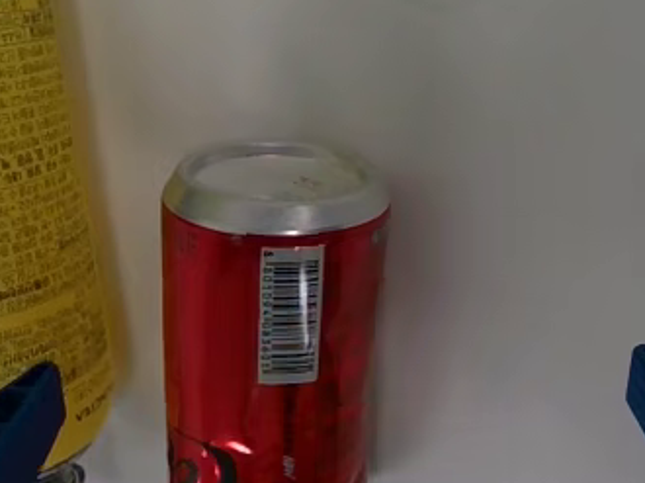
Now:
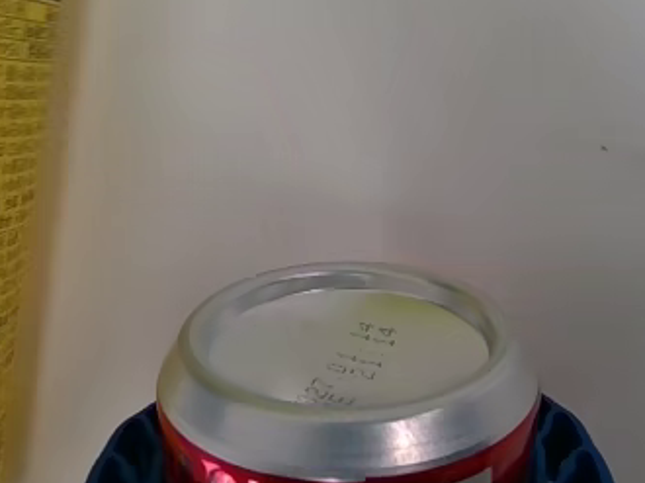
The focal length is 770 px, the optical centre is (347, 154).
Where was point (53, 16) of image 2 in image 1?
[44, 1]
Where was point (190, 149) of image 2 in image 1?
[176, 77]
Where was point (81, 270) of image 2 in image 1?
[126, 192]
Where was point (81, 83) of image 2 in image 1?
[85, 47]
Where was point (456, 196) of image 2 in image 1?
[372, 60]
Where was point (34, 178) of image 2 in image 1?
[67, 129]
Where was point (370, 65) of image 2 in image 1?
out of view
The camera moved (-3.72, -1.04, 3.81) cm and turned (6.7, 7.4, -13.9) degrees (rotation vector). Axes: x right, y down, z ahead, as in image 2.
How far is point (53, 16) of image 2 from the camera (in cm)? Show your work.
In image 1: (44, 1)
Lens distortion: small
With the camera's turn undone = (44, 1) rotated by (-6.7, -7.4, 13.9) degrees = (-31, 3)
Disparity in x = -31 - 53 = -84 px
Pixels from centre = -31 - 347 = -378 px
Depth = (focal length × move right - pixels from centre × move ahead) / disparity = (770 × (-3.72) - (-378) × 3.81) / (-84) = (-2864.4 - (-1440.18)) / (-84) = -1424.22 / (-84) = 17.0 cm
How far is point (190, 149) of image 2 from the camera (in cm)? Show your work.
In image 1: (176, 77)
Lens distortion: small
With the camera's turn undone = (176, 77) rotated by (-6.7, -7.4, 13.9) degrees = (84, 113)
Disparity in x = 84 - 190 = -106 px
Pixels from centre = 84 - 347 = -263 px
Depth = (focal length × move right - pixels from centre × move ahead) / disparity = (770 × (-3.72) - (-263) × 3.81) / (-106) = (-2864.4 - (-1002.03)) / (-106) = -1862.37 / (-106) = 17.6 cm
